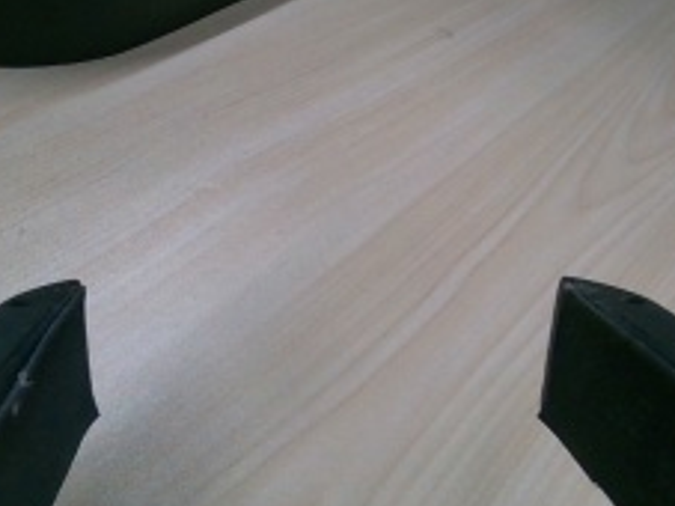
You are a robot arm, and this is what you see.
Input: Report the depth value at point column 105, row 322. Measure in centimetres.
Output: 14.2 cm
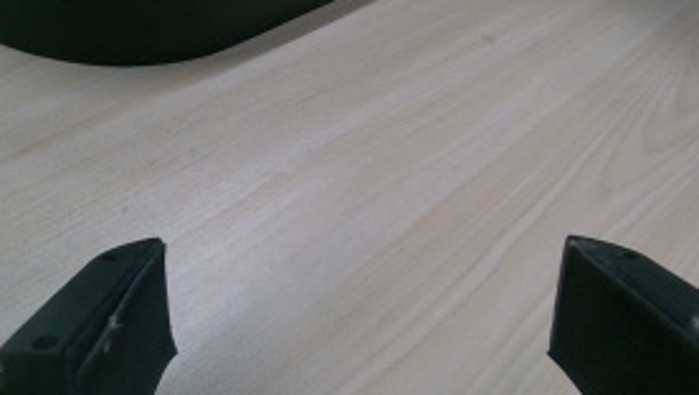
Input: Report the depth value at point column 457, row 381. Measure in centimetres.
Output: 15.4 cm
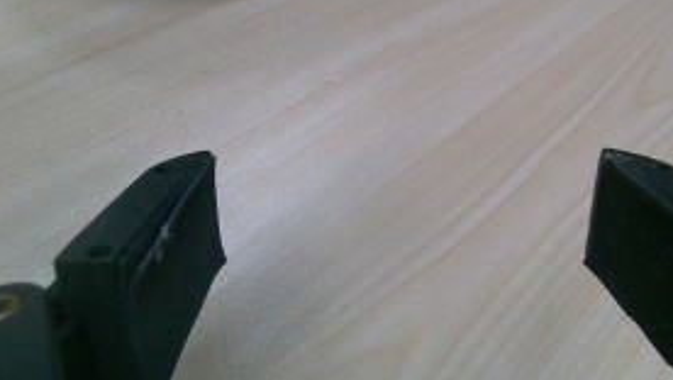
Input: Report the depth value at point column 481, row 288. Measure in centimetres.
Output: 15.5 cm
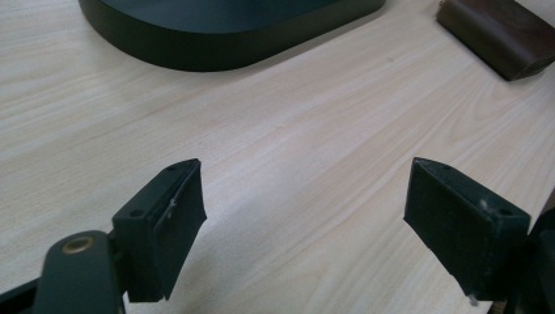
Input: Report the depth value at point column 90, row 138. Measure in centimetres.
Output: 14.2 cm
